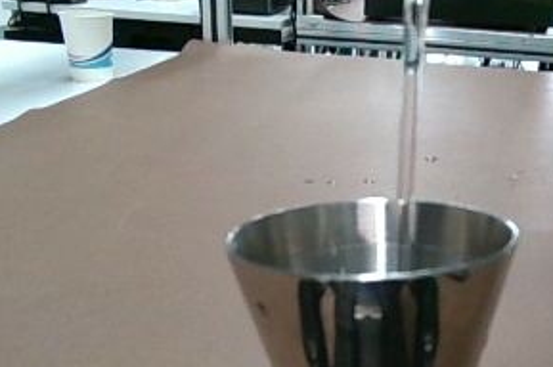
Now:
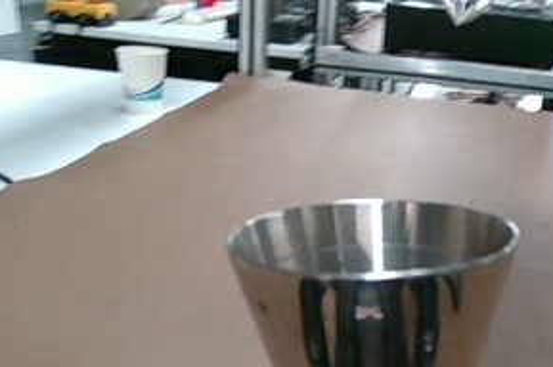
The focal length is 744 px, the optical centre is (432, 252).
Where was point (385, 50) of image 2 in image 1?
[368, 18]
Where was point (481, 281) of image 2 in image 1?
moved
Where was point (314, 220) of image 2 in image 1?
moved
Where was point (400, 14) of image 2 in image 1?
out of view
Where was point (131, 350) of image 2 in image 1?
out of view
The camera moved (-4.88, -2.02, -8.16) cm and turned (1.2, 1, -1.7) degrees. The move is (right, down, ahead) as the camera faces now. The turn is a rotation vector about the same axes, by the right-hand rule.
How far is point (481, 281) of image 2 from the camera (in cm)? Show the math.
Match in image 1: it moved, so can't triangulate
Depth by eye ≈ 10.6 cm
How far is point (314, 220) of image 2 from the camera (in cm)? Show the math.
Match in image 1: it moved, so can't triangulate
Depth by eye ≈ 13.7 cm
